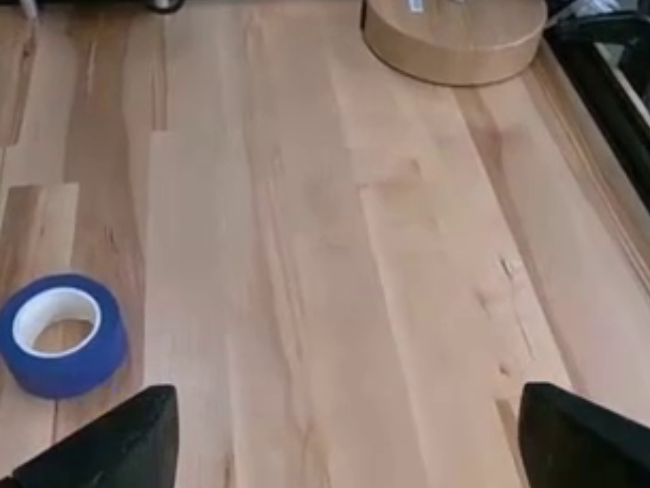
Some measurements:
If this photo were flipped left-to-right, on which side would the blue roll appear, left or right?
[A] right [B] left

A

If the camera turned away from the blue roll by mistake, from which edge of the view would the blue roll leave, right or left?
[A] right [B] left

B

